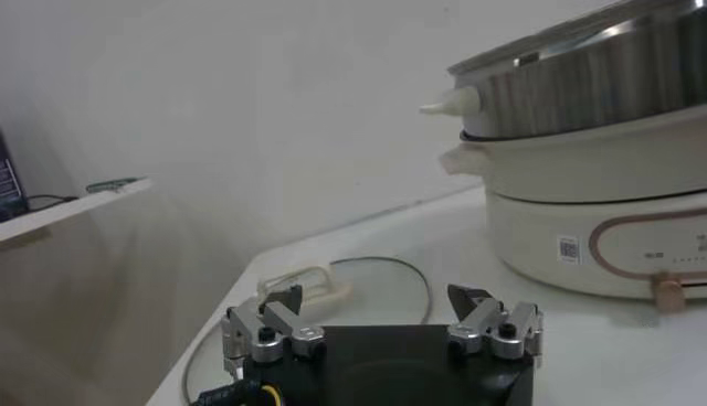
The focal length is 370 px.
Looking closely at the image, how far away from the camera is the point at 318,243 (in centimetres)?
68.4

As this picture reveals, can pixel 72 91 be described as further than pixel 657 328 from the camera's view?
Yes

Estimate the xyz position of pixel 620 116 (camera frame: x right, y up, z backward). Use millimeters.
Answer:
(174, 61, -236)

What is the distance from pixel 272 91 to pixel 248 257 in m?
0.344

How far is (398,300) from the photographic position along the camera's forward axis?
40.0 cm

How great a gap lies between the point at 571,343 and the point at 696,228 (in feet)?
0.357

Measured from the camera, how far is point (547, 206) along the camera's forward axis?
28.7 cm

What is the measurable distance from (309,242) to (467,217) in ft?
0.994

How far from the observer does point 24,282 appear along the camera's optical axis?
2.652ft

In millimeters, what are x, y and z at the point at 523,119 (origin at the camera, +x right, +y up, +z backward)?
(132, 70, -283)

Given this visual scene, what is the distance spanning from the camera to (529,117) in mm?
277

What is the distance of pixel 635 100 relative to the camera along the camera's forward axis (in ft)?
0.754

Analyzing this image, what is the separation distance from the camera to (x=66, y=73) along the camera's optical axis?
0.688 m

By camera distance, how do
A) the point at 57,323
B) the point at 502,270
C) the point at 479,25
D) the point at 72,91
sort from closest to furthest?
the point at 502,270
the point at 479,25
the point at 72,91
the point at 57,323

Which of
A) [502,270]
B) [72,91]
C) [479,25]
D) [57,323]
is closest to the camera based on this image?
[502,270]

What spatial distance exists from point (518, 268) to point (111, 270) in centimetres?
82.6

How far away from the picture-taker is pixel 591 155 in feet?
0.823

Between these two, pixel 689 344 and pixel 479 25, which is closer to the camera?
pixel 689 344

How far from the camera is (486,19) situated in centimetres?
62.7

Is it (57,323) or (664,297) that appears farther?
(57,323)

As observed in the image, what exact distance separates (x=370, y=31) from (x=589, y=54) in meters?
0.477

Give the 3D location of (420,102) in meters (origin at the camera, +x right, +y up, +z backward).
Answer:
(0.123, 0.197, -0.671)

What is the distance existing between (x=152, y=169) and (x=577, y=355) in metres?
0.758
